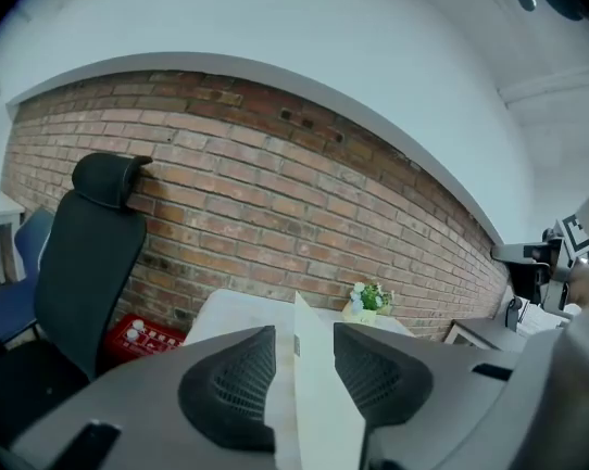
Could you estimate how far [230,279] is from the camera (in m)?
0.512

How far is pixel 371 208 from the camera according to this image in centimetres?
57.4

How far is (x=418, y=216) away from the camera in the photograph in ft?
2.045

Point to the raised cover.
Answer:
(321, 406)

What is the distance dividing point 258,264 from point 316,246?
0.204 metres

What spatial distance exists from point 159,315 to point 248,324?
1.292ft

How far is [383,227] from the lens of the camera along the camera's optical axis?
59.4 centimetres

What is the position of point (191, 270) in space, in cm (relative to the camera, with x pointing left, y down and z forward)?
(33.7, 11.2, 48.4)

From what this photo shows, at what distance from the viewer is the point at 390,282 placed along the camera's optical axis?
636 millimetres

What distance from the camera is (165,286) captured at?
1.543 feet

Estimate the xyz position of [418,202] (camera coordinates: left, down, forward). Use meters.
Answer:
(-0.546, -0.154, 0.614)

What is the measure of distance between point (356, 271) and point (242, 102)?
0.718 meters

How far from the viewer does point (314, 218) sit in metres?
0.540

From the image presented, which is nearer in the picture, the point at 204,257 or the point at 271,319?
the point at 271,319

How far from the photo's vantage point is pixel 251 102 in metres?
0.453

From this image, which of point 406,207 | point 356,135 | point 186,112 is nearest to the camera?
point 186,112

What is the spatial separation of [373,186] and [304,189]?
264mm

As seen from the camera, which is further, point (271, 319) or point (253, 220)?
point (253, 220)
